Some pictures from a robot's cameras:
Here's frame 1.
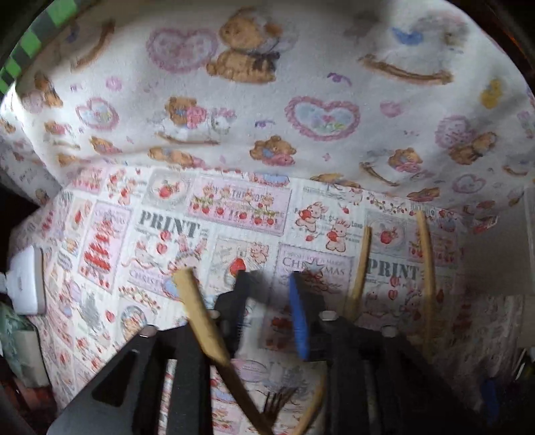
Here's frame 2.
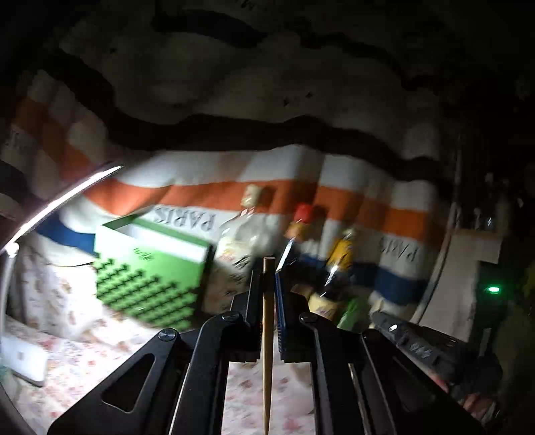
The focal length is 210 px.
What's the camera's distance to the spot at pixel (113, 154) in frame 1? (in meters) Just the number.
0.13
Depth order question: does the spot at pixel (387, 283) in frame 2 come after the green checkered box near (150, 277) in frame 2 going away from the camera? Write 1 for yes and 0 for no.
1
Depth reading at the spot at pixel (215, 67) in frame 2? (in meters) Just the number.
0.29
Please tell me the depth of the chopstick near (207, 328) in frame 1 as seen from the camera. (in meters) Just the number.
0.07
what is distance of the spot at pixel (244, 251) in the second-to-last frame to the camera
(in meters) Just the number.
0.14
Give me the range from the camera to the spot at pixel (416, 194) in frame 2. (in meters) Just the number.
0.36
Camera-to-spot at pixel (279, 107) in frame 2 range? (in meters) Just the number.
0.38
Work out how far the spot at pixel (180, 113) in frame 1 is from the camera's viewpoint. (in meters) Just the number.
0.09
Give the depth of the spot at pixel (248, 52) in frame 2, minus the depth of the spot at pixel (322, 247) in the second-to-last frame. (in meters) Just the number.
0.15
